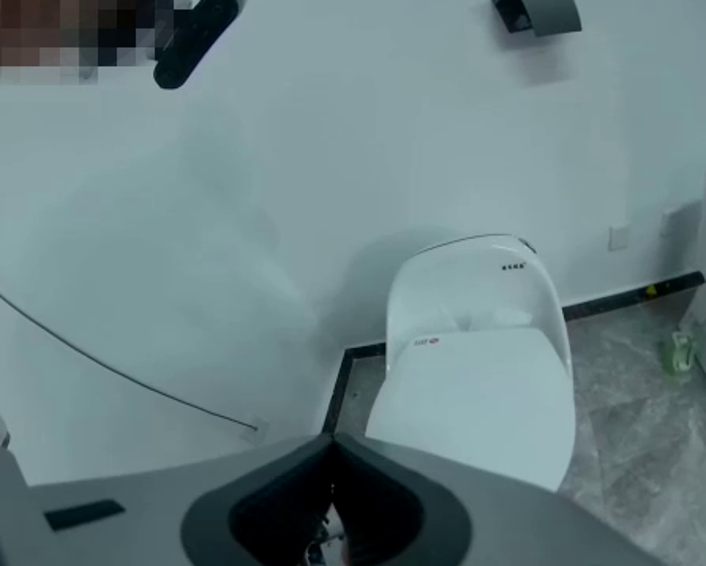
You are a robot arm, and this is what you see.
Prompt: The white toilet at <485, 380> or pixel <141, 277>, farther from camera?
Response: Pixel <141, 277> is the farther one.

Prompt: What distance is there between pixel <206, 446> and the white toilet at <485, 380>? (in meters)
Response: Best guess: 0.728 m.

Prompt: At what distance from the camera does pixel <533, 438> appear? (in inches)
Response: About 12.0 in.

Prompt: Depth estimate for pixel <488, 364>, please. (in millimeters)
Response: Depth: 447 mm.

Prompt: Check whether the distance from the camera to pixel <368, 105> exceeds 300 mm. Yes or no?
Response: Yes

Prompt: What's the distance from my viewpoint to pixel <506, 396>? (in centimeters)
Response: It's 38.4 cm away.

